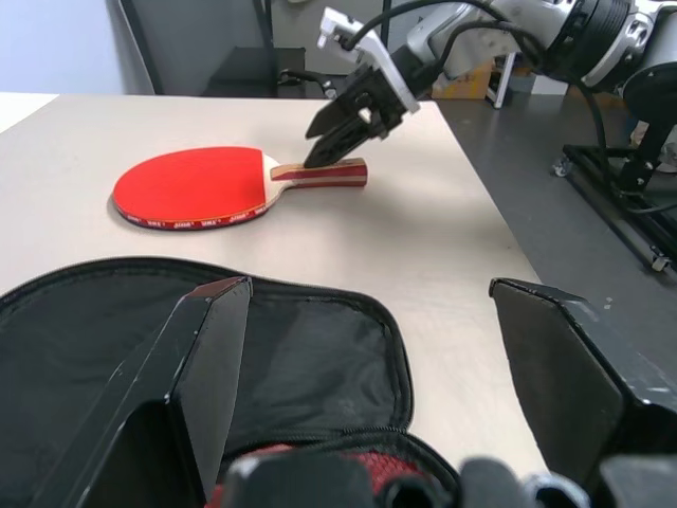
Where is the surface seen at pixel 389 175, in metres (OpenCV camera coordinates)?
(0.061, -0.095, 0.488)

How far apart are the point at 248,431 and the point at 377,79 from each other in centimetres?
29.2

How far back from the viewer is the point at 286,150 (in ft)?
1.754

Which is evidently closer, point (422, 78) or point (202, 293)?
point (202, 293)

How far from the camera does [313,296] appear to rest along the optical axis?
315mm

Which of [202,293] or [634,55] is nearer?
[202,293]

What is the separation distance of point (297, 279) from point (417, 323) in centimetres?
10.2

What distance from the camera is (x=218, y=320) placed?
77 mm

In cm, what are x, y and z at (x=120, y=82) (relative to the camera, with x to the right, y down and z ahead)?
(-47.9, -38.5, 90.8)

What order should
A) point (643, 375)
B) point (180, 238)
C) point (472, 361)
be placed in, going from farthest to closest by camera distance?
1. point (180, 238)
2. point (472, 361)
3. point (643, 375)

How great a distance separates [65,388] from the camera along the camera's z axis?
0.808 ft

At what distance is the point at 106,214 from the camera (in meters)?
0.415

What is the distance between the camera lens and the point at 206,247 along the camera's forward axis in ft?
1.229

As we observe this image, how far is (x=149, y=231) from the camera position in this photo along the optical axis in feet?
1.289

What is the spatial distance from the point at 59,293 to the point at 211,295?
28.9 centimetres

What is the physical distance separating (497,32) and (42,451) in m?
0.415

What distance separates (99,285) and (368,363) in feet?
0.691

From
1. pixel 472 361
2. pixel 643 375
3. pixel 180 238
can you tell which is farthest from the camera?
pixel 180 238

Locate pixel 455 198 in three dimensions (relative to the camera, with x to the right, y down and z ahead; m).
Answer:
(0.127, -0.063, 0.449)

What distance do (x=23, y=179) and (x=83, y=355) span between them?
31.8 centimetres

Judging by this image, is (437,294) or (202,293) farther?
(437,294)

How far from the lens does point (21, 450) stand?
218 mm

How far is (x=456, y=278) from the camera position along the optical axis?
34.5 cm
